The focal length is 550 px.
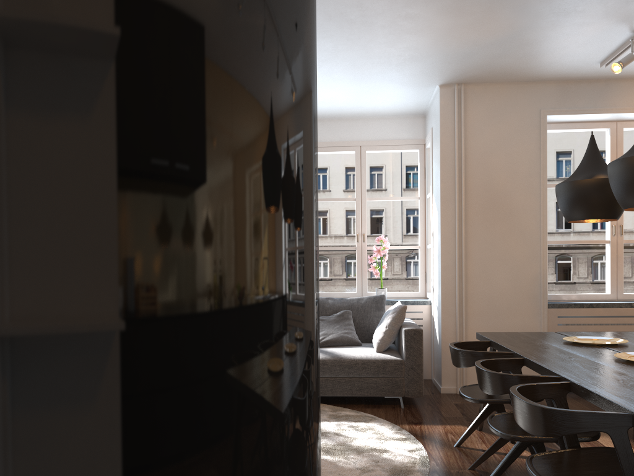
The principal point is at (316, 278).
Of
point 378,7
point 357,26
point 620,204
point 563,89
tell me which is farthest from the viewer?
point 563,89

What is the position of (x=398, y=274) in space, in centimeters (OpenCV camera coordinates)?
(869, -53, 5845)

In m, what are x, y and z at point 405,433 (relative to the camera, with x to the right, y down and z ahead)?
(0.61, 1.05, 3.75)

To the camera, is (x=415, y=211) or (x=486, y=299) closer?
(x=486, y=299)

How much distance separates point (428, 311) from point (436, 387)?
79cm

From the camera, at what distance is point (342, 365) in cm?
446

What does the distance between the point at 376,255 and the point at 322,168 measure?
56.7 meters

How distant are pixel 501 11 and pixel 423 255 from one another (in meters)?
2.80

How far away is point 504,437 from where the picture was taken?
245 cm

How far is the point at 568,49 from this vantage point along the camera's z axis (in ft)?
13.7

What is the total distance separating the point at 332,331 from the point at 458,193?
168 cm

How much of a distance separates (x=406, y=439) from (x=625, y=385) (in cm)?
175

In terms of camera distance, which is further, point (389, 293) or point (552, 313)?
point (389, 293)

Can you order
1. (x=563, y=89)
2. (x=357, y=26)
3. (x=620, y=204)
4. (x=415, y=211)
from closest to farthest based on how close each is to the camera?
1. (x=620, y=204)
2. (x=357, y=26)
3. (x=563, y=89)
4. (x=415, y=211)

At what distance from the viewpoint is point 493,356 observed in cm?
304

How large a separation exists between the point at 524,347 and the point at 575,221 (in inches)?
36.3

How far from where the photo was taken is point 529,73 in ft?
15.3

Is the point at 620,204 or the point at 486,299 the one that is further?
the point at 486,299

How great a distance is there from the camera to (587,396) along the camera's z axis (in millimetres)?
2051

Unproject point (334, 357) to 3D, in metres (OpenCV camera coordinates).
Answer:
(0.15, 0.64, 4.52)

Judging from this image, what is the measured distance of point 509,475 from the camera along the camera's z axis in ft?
9.84

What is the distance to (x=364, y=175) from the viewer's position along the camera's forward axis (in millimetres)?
5943

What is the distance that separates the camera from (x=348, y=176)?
6032 cm
